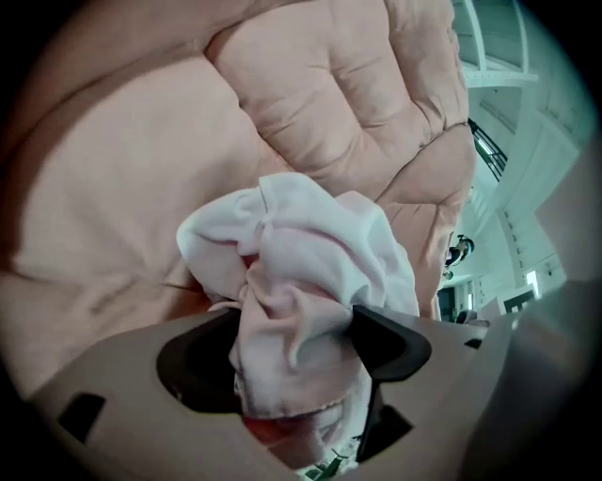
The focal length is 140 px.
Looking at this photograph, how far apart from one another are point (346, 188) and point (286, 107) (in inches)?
5.99

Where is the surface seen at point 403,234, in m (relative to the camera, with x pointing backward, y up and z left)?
(-0.228, 0.008, -0.190)

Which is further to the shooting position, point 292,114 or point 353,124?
point 353,124

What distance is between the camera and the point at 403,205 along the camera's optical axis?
0.813ft

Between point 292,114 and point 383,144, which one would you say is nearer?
point 292,114

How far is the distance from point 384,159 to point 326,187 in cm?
12.3

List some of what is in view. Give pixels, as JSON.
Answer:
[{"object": "cloth", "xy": [310, 253]}]

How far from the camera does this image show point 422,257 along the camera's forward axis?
19.9 centimetres

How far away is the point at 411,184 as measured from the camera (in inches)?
9.29

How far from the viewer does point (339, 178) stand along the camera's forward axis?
216 mm

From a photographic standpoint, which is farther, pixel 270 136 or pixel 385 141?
pixel 385 141

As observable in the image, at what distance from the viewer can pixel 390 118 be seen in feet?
0.578

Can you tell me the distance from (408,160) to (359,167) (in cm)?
13.2

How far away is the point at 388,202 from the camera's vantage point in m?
0.258

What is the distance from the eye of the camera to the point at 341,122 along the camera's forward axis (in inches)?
6.70

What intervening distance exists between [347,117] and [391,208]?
18.6 cm

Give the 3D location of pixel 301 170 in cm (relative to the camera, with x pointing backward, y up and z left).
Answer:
(-20.8, 10.6, -0.2)

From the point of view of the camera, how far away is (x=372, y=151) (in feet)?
0.674
